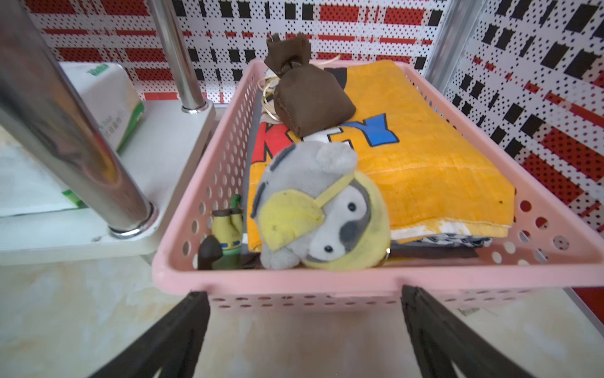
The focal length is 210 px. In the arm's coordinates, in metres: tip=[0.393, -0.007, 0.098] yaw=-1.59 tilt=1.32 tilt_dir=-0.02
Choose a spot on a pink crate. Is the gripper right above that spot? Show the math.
Pink crate: pixel (326, 282)
Going straight down, the gripper lands at: (301, 358)
Gap right in the picture: about 0.011 m
Gap up in the picture: about 0.013 m
Picture right, in the arm's axes = (cos(yaw), sin(yaw)) = (cos(-1.59), sin(-1.59)) = (-0.019, -1.000)
Picture up, in the arm's axes = (-sin(yaw), cos(yaw)) = (1.000, -0.019)
Move = gap right * picture right + gap up * picture up = 0.011 * (-0.019, -1.000) + 0.013 * (1.000, -0.019) = (0.013, -0.011) m
New position = tip + move = (0.393, -0.007) + (0.013, -0.011) = (0.406, -0.018) m
Length of the move = sqrt(0.013^2 + (-0.011)^2) = 0.017 m
Lined up (within 0.02 m)? 0.017 < 0.02, so yes
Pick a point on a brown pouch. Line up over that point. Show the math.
Brown pouch: pixel (310, 98)
Going straight down, the gripper lands at: (301, 358)
Gap right in the picture: about 0.004 m
Gap up in the picture: about 0.171 m
Picture right, in the arm's axes = (cos(yaw), sin(yaw)) = (cos(-1.59), sin(-1.59)) = (-0.019, -1.000)
Picture up, in the arm's axes = (-sin(yaw), cos(yaw)) = (1.000, -0.019)
Move = gap right * picture right + gap up * picture up = 0.004 * (-0.019, -1.000) + 0.171 * (1.000, -0.019) = (0.171, -0.007) m
New position = tip + move = (0.393, -0.007) + (0.171, -0.007) = (0.564, -0.014) m
Length of the move = sqrt(0.171^2 + (-0.007)^2) = 0.171 m
Lined up before moving (within 0.02 m)? 0.171 >= 0.02, so no
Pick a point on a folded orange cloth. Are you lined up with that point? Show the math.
Folded orange cloth: pixel (425, 157)
Going straight down, the gripper lands at: (301, 358)
Gap right in the picture: about 0.100 m
Gap up in the picture: about 0.113 m
Picture right, in the arm's axes = (cos(yaw), sin(yaw)) = (cos(-1.59), sin(-1.59)) = (-0.019, -1.000)
Picture up, in the arm's axes = (-sin(yaw), cos(yaw)) = (1.000, -0.019)
Move = gap right * picture right + gap up * picture up = 0.100 * (-0.019, -1.000) + 0.113 * (1.000, -0.019) = (0.111, -0.102) m
New position = tip + move = (0.393, -0.007) + (0.111, -0.102) = (0.504, -0.109) m
Length of the move = sqrt(0.111^2 + (-0.102)^2) = 0.151 m
Lined up (within 0.02 m)? 0.151 >= 0.02, so no
